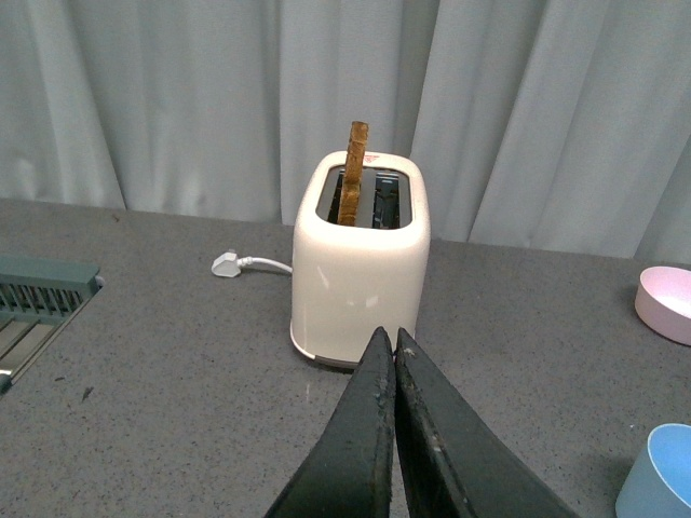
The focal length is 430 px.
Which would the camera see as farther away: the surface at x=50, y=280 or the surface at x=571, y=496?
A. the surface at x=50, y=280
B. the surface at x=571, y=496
A.
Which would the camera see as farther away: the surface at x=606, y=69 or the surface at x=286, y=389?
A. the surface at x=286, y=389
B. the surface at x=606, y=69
B.
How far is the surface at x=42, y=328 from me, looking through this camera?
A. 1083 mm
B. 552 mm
B.
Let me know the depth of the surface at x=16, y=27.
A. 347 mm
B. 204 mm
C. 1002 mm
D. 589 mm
D.
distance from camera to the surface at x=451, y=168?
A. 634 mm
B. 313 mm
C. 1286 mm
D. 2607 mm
A.
